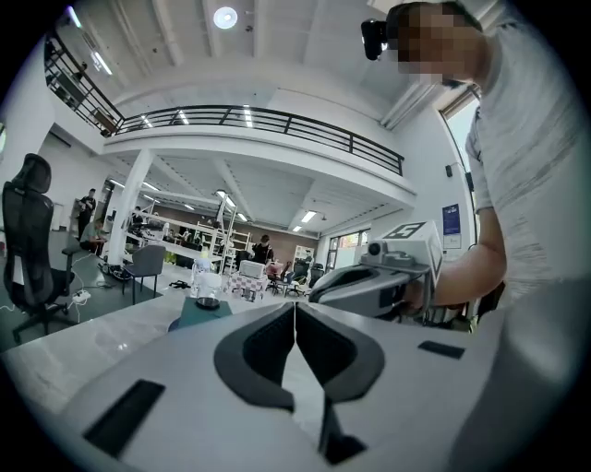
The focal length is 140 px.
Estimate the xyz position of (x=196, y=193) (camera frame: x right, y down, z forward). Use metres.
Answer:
(-3.489, -1.474, 4.252)

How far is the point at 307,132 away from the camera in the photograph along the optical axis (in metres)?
2.29

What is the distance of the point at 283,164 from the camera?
197.6cm

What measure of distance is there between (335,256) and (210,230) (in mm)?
4129

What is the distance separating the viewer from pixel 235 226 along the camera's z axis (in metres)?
5.12

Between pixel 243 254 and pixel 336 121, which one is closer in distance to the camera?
pixel 336 121

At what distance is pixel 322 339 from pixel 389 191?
9.026 feet

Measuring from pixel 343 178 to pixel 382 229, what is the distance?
5.939 ft

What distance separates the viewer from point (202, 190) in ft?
13.56

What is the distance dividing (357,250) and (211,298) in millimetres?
3354

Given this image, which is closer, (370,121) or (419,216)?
(419,216)

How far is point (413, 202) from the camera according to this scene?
86.41 inches

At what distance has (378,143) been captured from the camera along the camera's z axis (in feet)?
8.50

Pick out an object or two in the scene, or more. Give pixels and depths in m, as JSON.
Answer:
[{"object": "teal box", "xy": [205, 316], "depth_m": 0.311}]

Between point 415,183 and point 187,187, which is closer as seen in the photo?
point 415,183

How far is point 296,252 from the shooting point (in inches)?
202.34

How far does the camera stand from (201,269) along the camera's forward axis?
23.05 inches

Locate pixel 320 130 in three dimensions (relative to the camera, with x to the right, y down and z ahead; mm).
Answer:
(513, -2030, 2317)
